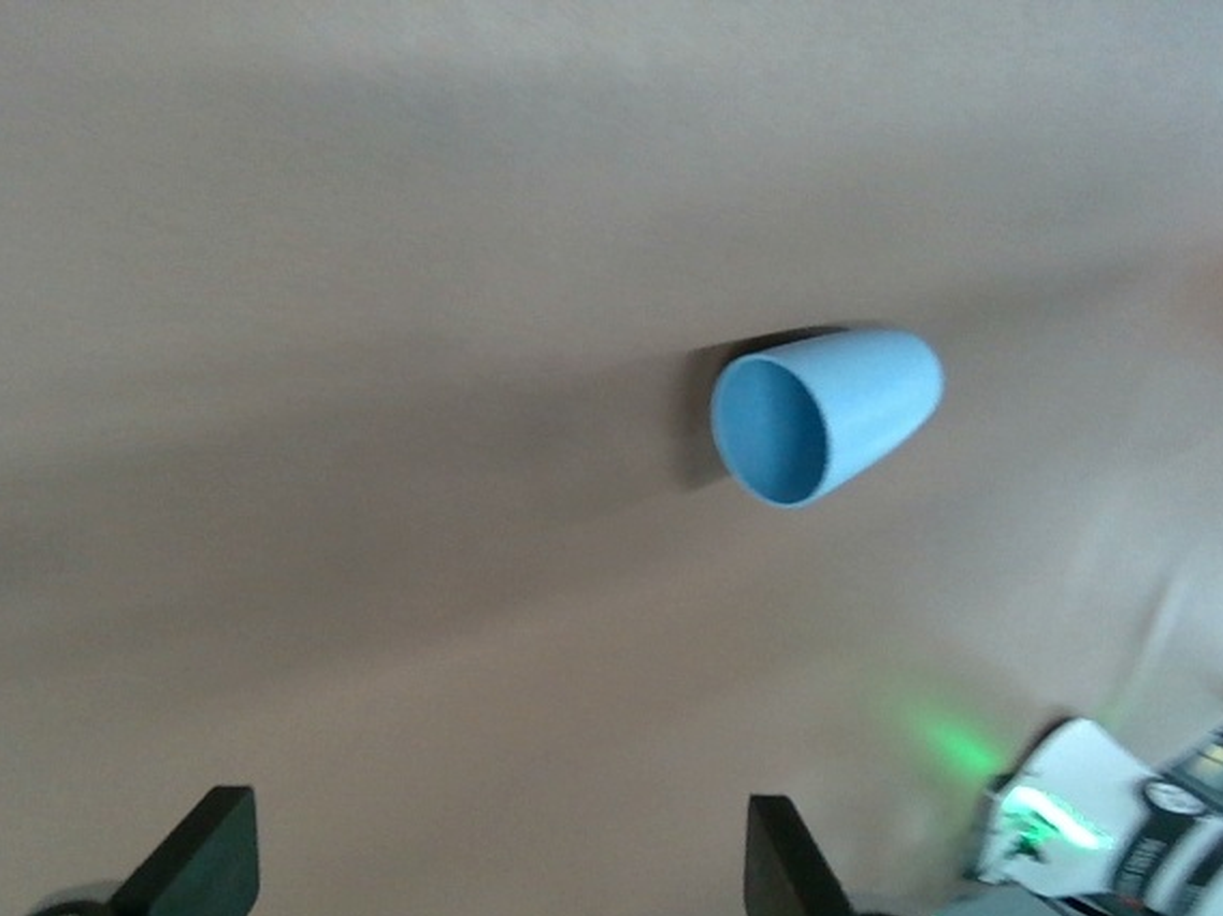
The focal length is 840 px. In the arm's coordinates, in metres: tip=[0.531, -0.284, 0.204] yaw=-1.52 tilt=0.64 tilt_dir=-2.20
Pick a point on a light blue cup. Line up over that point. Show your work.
Light blue cup: at (860, 403)
Going straight down, the gripper lands at: (256, 475)
Offset right in the image ≈ 0.270 m
Offset up in the image ≈ -0.003 m
Image right, in the arm's axes = (cos(yaw), sin(yaw)) = (cos(-1.52), sin(-1.52)) = (0.051, -0.999)
Image up, in the arm's axes = (-sin(yaw), cos(yaw)) = (0.999, 0.051)
Move = offset right × image right + offset up × image up = 0.270 × (0.051, -0.999) + (-0.003) × (0.999, 0.051) = (0.011, -0.270) m
Goal = tip + move = (0.531, -0.284) + (0.011, -0.270) = (0.542, -0.554) m
Length of the move = √(0.011² + (-0.270)²) = 0.270 m
Already lined up (within 0.02 m)? 0.270 ≥ 0.02, so no
